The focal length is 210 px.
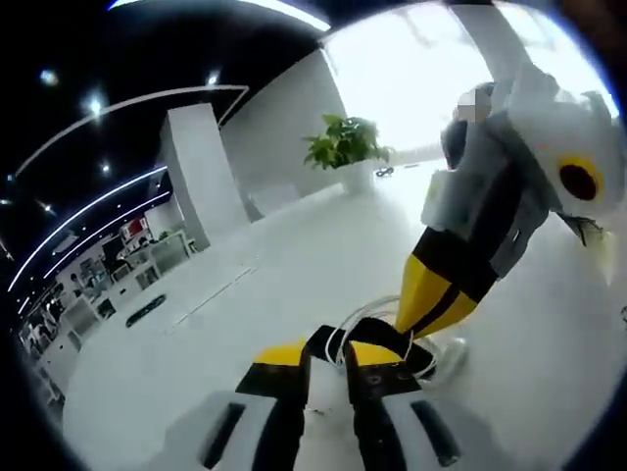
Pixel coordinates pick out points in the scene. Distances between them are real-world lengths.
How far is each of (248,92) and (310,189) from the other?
6.105 feet

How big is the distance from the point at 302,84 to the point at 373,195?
88.82 inches

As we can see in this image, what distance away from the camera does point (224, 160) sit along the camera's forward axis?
2.391 metres

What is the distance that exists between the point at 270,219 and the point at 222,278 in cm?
55.3

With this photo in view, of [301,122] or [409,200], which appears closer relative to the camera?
[409,200]

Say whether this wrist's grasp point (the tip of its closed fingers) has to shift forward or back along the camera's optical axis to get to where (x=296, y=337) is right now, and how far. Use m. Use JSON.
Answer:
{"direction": "forward", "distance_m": 0.059}

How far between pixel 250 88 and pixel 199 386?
3.387 metres

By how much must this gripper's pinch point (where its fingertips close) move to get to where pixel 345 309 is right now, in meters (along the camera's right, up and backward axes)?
(0.024, -0.012, -0.077)

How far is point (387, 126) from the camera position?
183.2 cm

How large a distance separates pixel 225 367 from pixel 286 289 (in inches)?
5.38

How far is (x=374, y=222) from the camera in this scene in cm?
41.9

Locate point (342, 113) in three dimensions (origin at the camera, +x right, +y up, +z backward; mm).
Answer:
(208, 1487, -1937)

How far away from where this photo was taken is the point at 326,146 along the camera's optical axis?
77.1 cm

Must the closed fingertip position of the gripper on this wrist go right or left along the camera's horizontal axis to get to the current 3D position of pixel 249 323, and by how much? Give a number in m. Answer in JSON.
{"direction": "left", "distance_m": 0.087}

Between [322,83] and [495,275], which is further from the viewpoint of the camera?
[322,83]

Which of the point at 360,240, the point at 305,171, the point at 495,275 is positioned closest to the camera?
the point at 495,275

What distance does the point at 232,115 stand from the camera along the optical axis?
261.3cm

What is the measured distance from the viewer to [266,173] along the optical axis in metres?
2.822

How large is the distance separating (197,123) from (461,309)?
10.022 feet

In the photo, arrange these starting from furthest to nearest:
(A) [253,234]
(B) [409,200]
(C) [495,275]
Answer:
1. (A) [253,234]
2. (B) [409,200]
3. (C) [495,275]

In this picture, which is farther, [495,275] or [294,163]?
[294,163]

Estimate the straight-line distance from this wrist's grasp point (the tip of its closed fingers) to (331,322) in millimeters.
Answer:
70

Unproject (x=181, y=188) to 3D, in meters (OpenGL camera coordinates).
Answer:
(-1.833, 0.758, -2.129)

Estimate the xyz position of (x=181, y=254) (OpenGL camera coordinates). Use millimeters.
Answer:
(-1395, -69, -1684)

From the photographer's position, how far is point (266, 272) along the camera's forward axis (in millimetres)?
359

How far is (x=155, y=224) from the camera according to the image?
12.246 feet

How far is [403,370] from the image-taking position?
7.3cm
